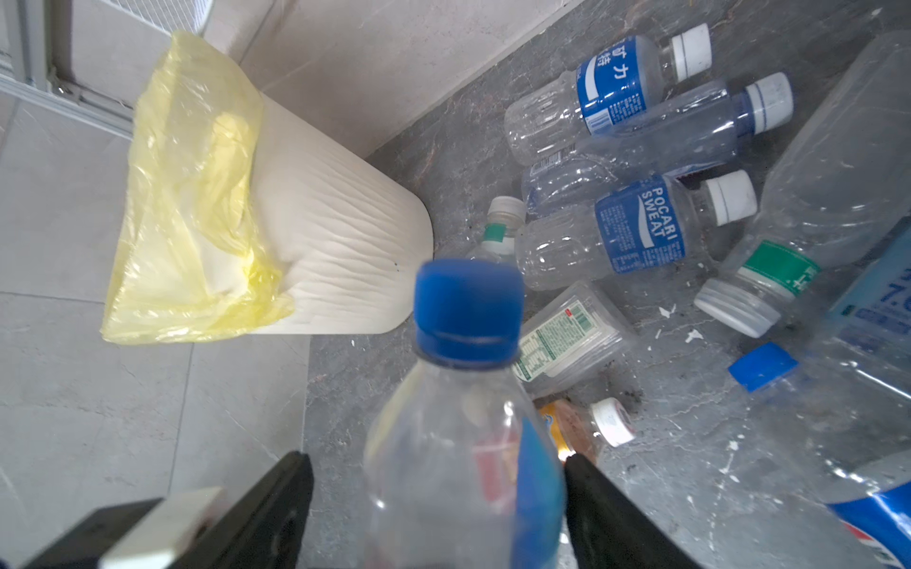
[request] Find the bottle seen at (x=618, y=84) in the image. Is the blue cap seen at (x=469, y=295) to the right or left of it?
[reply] left
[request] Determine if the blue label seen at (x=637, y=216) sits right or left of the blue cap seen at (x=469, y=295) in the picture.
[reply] right
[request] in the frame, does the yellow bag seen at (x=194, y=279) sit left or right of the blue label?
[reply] left
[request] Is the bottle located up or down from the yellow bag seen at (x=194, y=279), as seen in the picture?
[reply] up
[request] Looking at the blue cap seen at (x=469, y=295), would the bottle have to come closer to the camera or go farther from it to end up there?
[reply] closer
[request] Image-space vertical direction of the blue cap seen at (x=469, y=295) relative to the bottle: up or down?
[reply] down
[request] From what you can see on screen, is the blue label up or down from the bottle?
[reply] down
